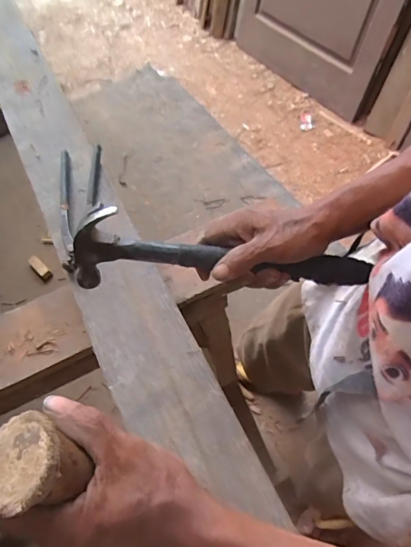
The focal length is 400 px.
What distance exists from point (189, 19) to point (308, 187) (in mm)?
1221

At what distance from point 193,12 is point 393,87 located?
45.44 inches

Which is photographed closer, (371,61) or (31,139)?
(31,139)

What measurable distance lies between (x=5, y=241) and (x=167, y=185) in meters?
0.672

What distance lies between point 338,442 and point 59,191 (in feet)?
1.705

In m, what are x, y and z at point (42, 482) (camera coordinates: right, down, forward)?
(-0.090, 0.116, 0.229)

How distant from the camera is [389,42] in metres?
1.393

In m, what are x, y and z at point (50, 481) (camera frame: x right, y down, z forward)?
(-0.087, 0.117, 0.232)

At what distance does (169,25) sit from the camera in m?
2.111

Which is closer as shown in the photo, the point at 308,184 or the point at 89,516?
the point at 89,516

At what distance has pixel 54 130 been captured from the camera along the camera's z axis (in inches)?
26.56

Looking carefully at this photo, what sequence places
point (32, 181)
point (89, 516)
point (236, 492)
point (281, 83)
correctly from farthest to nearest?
point (281, 83) > point (32, 181) > point (236, 492) > point (89, 516)

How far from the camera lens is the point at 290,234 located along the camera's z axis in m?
0.393

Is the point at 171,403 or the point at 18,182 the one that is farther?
the point at 18,182

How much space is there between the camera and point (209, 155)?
1.728 metres

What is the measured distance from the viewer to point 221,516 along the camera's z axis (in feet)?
0.897

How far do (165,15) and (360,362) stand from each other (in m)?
2.281

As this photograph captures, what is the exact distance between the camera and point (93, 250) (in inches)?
15.76

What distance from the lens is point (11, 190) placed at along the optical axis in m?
1.700

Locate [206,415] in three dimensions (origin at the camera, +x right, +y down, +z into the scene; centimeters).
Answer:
(0.1, 15.5, 44.9)

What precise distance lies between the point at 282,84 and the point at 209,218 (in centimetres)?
88.6

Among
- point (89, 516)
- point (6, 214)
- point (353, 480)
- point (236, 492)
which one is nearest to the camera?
point (89, 516)

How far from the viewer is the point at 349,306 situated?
0.482 meters
